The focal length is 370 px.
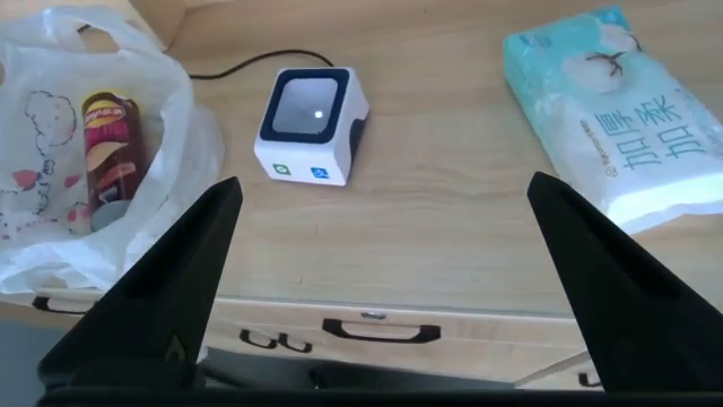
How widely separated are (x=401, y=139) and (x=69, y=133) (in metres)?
0.429

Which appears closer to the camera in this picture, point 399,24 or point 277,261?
point 277,261

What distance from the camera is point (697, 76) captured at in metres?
0.390

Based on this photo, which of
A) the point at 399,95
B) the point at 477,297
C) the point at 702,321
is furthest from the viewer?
the point at 399,95

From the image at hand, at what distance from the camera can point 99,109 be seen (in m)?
0.459

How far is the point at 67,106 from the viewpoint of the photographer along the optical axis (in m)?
0.473

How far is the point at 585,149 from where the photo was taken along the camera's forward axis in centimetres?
31.8

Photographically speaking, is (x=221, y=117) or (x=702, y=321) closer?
(x=702, y=321)

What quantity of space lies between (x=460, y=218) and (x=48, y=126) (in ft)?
1.660

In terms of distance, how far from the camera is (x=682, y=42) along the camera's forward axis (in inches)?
16.38

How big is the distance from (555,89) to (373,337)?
0.314 meters

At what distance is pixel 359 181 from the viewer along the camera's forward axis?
39.9 centimetres

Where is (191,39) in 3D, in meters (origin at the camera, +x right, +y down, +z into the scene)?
(-0.280, -0.270, 0.606)

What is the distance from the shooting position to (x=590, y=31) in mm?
364

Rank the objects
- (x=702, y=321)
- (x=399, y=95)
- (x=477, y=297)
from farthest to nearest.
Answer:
(x=399, y=95), (x=477, y=297), (x=702, y=321)

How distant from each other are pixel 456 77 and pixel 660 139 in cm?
22.6

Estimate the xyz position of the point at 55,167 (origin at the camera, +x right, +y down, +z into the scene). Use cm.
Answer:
(-38.2, -4.4, 45.8)

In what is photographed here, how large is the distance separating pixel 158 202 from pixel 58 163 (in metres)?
0.209

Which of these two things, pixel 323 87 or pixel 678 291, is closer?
pixel 678 291

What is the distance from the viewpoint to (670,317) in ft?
0.238

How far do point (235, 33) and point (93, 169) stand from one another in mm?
309

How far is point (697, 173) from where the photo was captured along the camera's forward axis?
0.276 metres

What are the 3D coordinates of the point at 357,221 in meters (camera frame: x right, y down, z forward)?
(-0.004, 0.018, 0.376)
